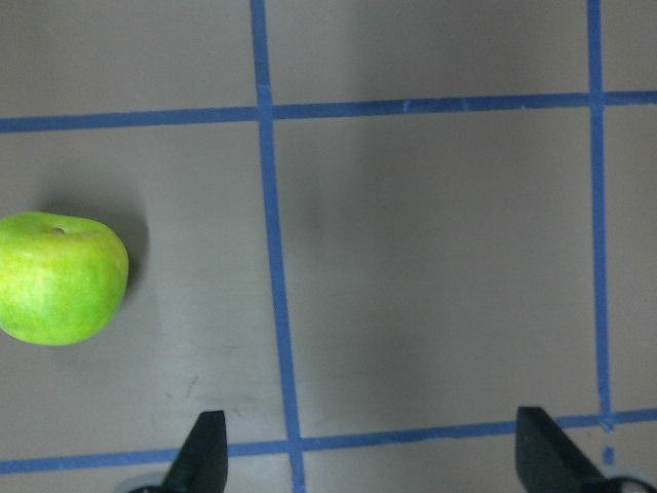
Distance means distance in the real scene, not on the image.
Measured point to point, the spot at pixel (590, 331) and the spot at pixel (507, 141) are 156 millimetres apart.
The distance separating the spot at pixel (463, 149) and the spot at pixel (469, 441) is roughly 217 millimetres.
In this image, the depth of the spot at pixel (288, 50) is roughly 326 millimetres.
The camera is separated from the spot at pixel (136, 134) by 325 millimetres.
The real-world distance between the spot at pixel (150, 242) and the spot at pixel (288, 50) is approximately 163 millimetres.
